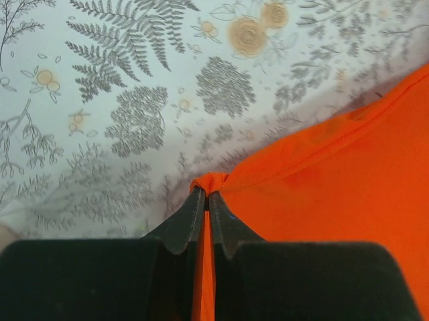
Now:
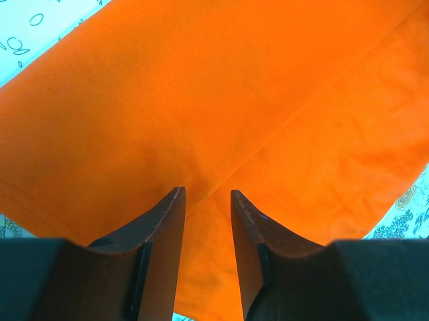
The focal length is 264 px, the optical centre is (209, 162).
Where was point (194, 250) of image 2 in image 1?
hidden
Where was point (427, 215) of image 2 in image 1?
out of view
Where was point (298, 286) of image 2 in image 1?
on the gripper
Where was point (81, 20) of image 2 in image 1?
[220, 125]
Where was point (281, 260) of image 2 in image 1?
on the gripper
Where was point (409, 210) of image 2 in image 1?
out of view
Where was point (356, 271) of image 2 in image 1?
on the gripper
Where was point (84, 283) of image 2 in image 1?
on the gripper
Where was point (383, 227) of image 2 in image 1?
out of view
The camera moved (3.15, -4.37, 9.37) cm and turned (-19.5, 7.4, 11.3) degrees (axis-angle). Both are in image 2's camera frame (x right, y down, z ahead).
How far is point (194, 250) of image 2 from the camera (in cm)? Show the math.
Same point in image 1: hidden, so can't triangulate
Depth by eye ≈ 20.1 cm
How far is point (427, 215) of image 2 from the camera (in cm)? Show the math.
Same point in image 1: out of view, so can't triangulate
Depth by eye ≈ 34.8 cm
